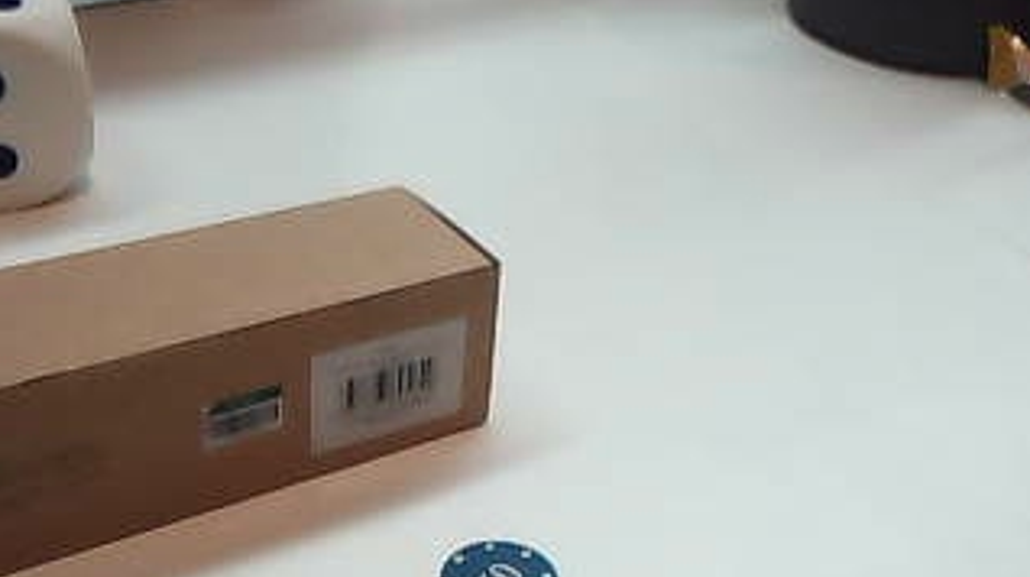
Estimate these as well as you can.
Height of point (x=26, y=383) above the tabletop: 6.6 cm
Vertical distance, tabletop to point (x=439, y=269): 6.7 cm
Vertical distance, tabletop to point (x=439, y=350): 3.7 cm
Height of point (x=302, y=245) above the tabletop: 6.7 cm
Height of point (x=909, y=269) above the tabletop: 0.0 cm
